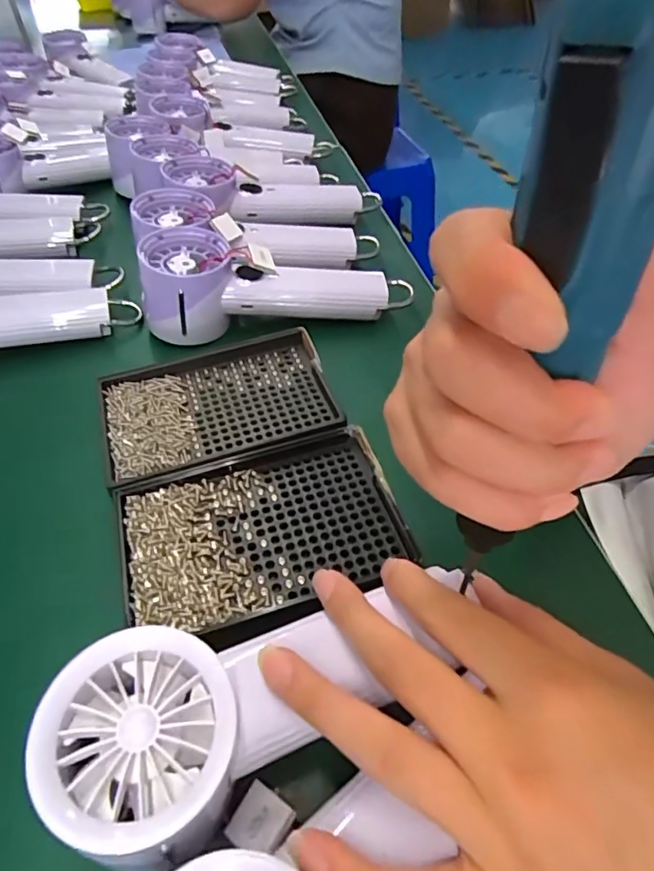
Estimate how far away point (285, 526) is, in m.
0.258
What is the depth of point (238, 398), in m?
0.318
